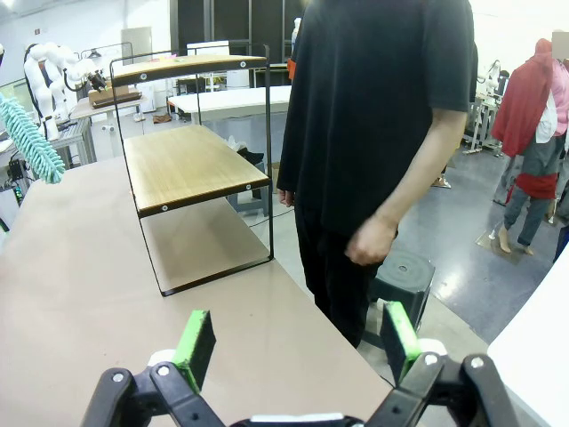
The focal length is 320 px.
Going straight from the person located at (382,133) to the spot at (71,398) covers 66 cm.
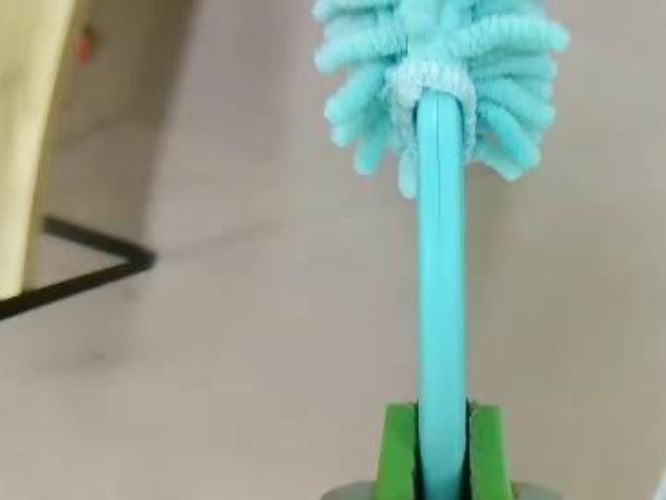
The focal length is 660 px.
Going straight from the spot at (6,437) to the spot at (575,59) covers 55 cm.
